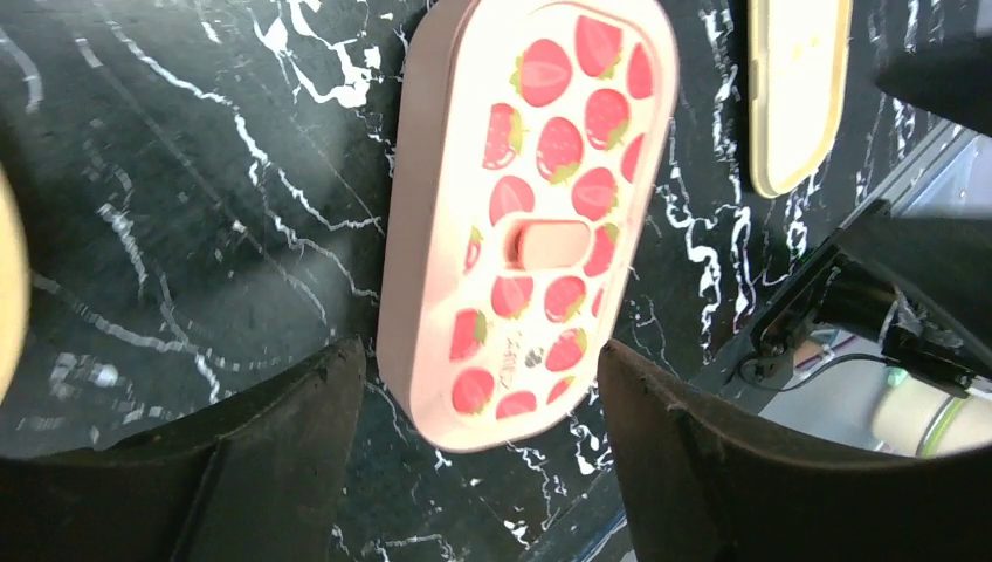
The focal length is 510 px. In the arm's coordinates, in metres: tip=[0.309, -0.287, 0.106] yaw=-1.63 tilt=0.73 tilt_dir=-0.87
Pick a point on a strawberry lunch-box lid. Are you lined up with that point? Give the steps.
Strawberry lunch-box lid: at (542, 79)
Spot straight below the gripper: (421, 301)
Gap right in the image ≈ 0.045 m
Gap up in the image ≈ 0.073 m
Image right, in the arm's axes = (cos(yaw), sin(yaw)) = (cos(-1.63), sin(-1.63)) = (-0.059, -0.998)
Image up, in the arm's axes = (-sin(yaw), cos(yaw)) = (0.998, -0.059)
Move = gap right * image right + gap up * image up = 0.045 * (-0.059, -0.998) + 0.073 * (0.998, -0.059) = (0.070, -0.049) m
Target = tip + move = (0.309, -0.287) + (0.070, -0.049) = (0.379, -0.336) m
Length of the move = sqrt(0.070^2 + (-0.049)^2) = 0.085 m
Lined up (within 0.02 m)? 0.085 >= 0.02, so no
